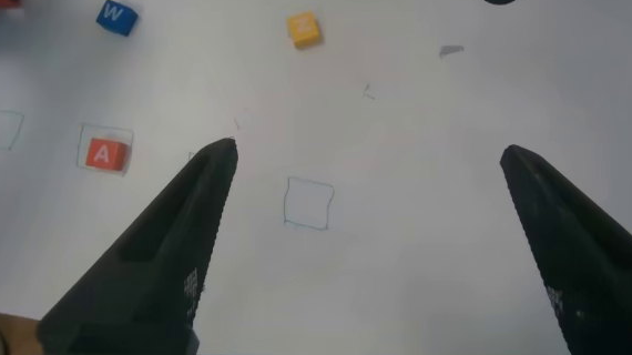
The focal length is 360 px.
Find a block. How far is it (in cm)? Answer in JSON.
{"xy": [118, 16], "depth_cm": 38.9}
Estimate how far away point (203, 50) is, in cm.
40.2
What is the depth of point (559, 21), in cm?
41.2
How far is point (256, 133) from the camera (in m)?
0.391
